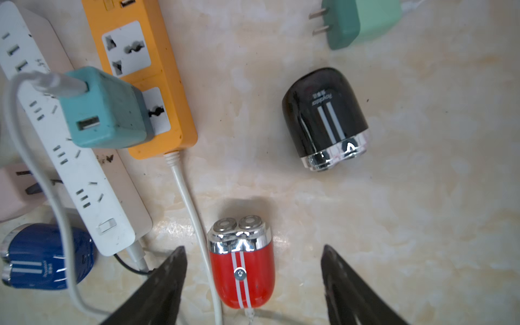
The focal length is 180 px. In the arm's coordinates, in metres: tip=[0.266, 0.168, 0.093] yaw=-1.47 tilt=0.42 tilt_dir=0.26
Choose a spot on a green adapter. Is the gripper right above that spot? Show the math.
Green adapter: at (356, 20)
Spot straight below the gripper: (261, 207)
Offset right in the image ≈ 0.073 m
Offset up in the image ≈ 0.144 m
Image right, in the arm's axes = (cos(yaw), sin(yaw)) = (cos(-1.47), sin(-1.47)) = (0.101, -0.995)
Image up, in the arm's axes = (-sin(yaw), cos(yaw)) = (0.995, 0.101)
Move = offset right · image right + offset up · image up = 0.073 · (0.101, -0.995) + 0.144 · (0.995, 0.101) = (0.151, -0.058) m
New position = tip + move = (0.266, 0.168) + (0.151, -0.058) = (0.417, 0.110) m
Length of the move = √(0.151² + (-0.058)²) = 0.162 m
Lined up (within 0.02 m)? 0.162 ≥ 0.02, so no
